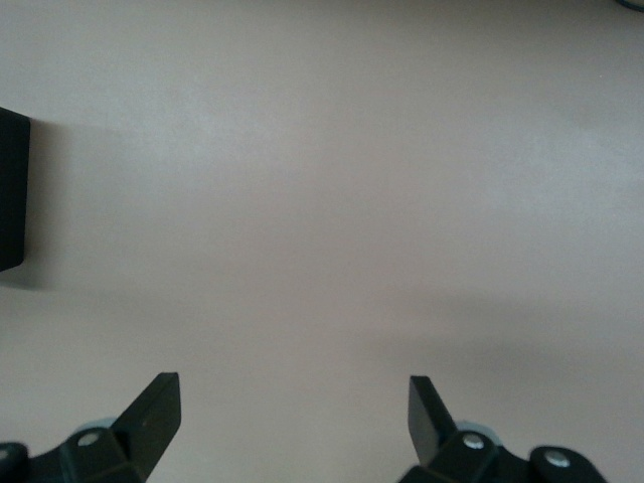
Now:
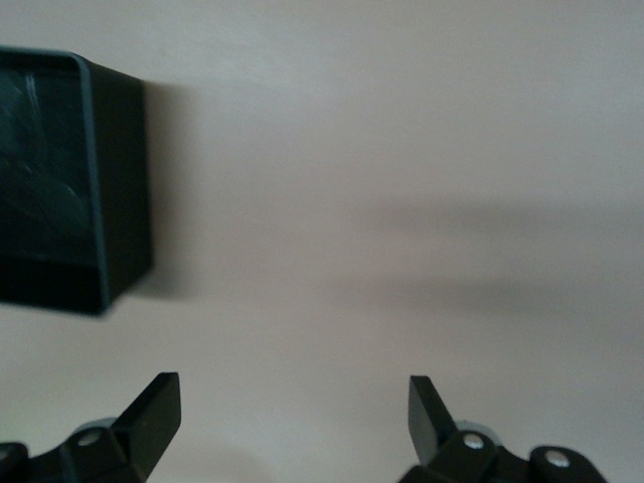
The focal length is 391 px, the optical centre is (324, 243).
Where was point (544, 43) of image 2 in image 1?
[305, 139]
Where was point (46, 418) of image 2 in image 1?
out of view
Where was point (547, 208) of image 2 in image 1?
[312, 249]
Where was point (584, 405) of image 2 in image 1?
[345, 403]
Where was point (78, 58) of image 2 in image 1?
out of view
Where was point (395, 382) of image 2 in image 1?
[204, 377]
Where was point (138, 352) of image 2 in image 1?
out of view
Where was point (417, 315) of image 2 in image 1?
[221, 322]
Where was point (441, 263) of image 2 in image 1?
[239, 282]
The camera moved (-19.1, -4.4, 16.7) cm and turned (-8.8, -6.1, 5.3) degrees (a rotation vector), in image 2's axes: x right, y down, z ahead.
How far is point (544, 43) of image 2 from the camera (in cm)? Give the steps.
In image 1: (305, 139)
Lens distortion: small
Without the rotation = (305, 139) rotated by (8.8, 6.1, -5.3) degrees = (334, 72)
Shift in x = 334 - 544 = -210 px
Pixels from centre = 334 - 324 = 10 px
Depth = (focal length · move right - pixels from centre · move ahead) / shift = (391 · (-19.1) - 10 · 16.7) / (-210) = (-7468.1 - 167) / (-210) = -7635.1 / (-210) = 36.4 cm
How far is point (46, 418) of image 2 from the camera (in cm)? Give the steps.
In image 1: out of view, so can't triangulate
Depth ≈ 56.0 cm
